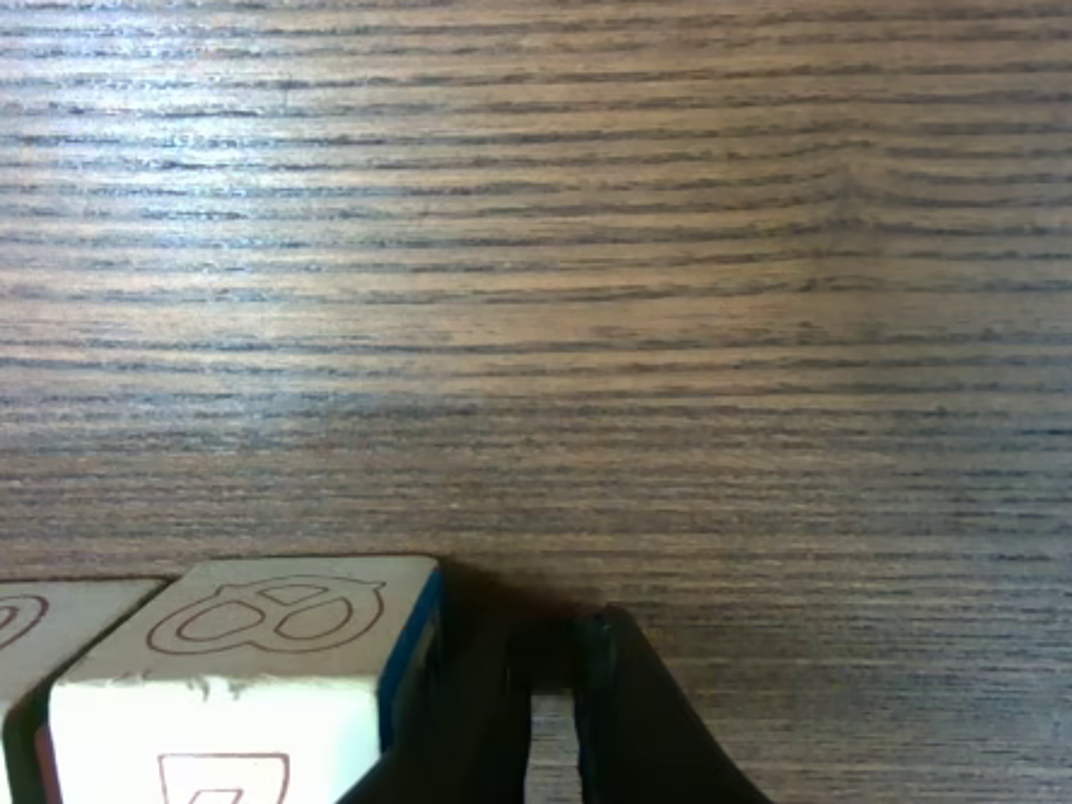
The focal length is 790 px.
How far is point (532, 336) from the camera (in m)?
0.09
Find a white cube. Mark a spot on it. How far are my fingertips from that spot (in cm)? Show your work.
Where the fingertips would meet: at (554, 649), depth ~ 9.5 cm
White cube: at (235, 698), depth ~ 6.7 cm
Ahead = object depth - fingertip depth = 6.7 - 9.5 = -2.8 cm
Right of the fingertips ~ -2.7 cm
Down from the fingertips ~ -0.6 cm
Distance = sqrt(ahead**2 + right**2 + down**2) = sqrt((-2.8)**2 + (-2.7)**2 + (-0.6)**2) = 3.9 cm
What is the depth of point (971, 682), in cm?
9.7
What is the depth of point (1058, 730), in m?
0.10
